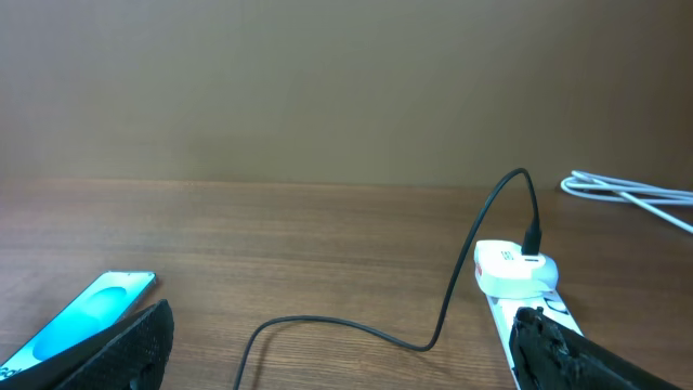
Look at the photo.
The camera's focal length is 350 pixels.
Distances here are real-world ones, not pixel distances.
measured distance the spot at (33,328) to the spot at (258,166):
15.4 in
camera depth of the spot at (143,121):
25.1 in
distance from camera to the spot at (258,166):
25.7 in
lens-to-spot at (345,122) distance:
23.7 in
the spot at (59,92) depth (from camera):
24.8 in
the spot at (417,38) depth:
21.1 in
